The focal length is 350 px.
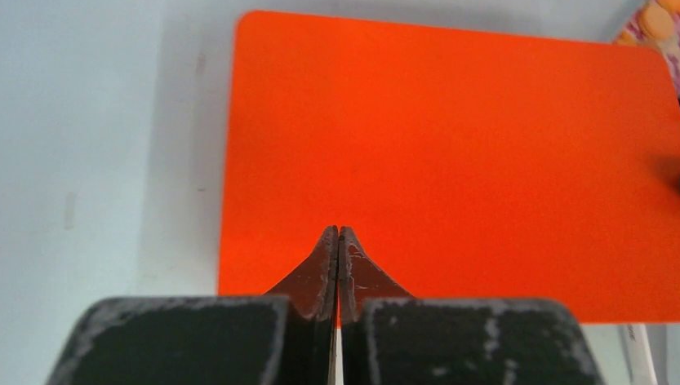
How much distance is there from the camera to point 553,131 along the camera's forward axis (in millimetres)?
238

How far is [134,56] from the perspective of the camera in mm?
259

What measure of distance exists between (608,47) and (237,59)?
265mm

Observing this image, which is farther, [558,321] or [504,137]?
[504,137]

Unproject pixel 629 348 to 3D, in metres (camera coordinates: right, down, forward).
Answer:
(0.300, 0.162, 0.357)

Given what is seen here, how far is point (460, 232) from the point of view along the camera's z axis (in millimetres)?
216

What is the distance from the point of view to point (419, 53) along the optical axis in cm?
23.9

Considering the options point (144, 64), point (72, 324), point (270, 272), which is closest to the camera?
point (270, 272)

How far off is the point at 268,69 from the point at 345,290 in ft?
0.586

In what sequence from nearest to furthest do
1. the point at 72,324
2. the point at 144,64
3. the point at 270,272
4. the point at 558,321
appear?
the point at 558,321
the point at 270,272
the point at 72,324
the point at 144,64

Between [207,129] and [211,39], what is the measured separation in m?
0.074

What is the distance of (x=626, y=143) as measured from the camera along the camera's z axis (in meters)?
0.241

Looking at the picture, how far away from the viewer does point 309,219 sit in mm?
206

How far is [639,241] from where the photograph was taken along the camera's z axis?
0.745ft

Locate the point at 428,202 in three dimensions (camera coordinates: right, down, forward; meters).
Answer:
(0.055, 0.006, 0.217)

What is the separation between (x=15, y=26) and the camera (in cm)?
24.0

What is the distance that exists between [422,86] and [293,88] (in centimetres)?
8.5

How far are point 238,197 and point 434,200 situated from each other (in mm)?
119

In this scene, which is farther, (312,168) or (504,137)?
(504,137)

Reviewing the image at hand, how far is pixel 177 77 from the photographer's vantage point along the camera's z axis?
26.6 cm

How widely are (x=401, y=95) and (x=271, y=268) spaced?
0.137 metres

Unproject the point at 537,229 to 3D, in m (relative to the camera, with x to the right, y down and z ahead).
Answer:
(0.126, 0.024, 0.221)

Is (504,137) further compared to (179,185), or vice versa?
(179,185)
